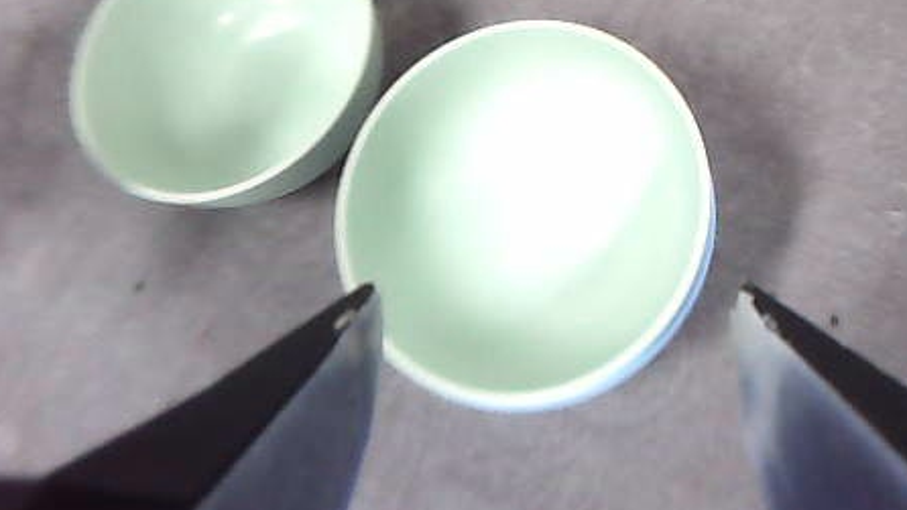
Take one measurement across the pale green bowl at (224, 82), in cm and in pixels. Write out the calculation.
Actual size ≈ 13.2 cm
Edges: (76, 60), (379, 60)
Apparent size = 379 - 76 = 303 px
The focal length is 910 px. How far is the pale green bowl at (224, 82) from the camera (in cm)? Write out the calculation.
Depth = focal length * actual size / apparent size = 910 * 13.2 / 303 = 39.6 cm
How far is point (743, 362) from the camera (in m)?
0.124
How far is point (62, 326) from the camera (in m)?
0.416
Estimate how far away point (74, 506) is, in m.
0.061
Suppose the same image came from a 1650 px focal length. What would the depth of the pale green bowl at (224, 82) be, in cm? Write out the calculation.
Depth = focal length * actual size / apparent size = 1650 * 13.2 / 303 = 71.9 cm
